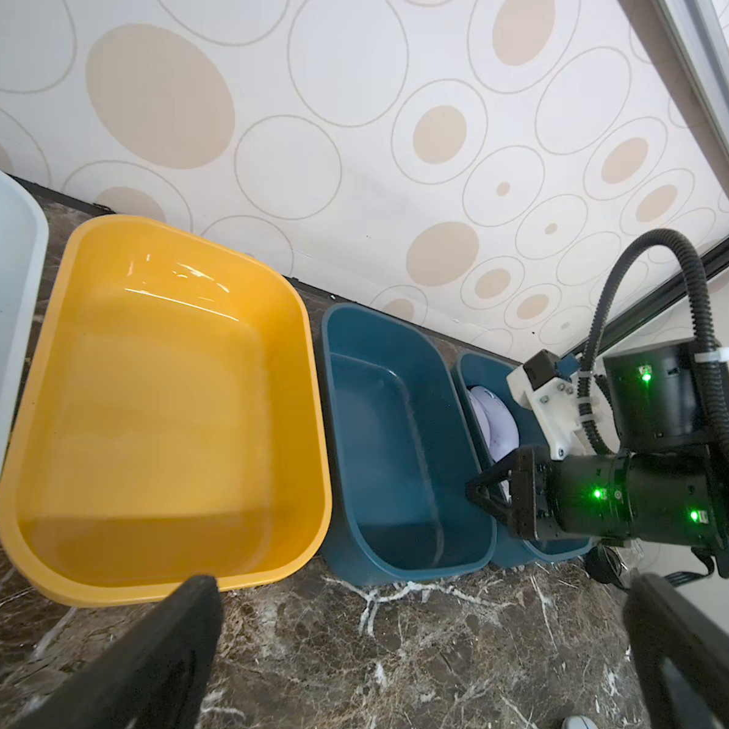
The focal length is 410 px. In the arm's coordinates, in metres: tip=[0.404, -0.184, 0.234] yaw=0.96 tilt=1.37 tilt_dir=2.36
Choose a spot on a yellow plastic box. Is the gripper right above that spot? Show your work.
Yellow plastic box: at (155, 405)
Where the gripper would land: below the picture
Gap right in the picture ≈ -0.070 m
Gap up in the picture ≈ 0.165 m
Picture right, in the arm's axes = (cos(yaw), sin(yaw)) = (cos(0.96), sin(0.96)) = (0.574, 0.819)
Picture up, in the arm's axes = (-sin(yaw), cos(yaw)) = (-0.819, 0.574)
Move = gap right × picture right + gap up × picture up = -0.070 × (0.574, 0.819) + 0.165 × (-0.819, 0.574) = (-0.175, 0.037) m
New position = tip + move = (0.404, -0.184) + (-0.175, 0.037) = (0.229, -0.147) m
Distance to move = √((-0.175)² + 0.037²) = 0.179 m
Lined up (within 0.02 m)? 0.179 ≥ 0.02, so no
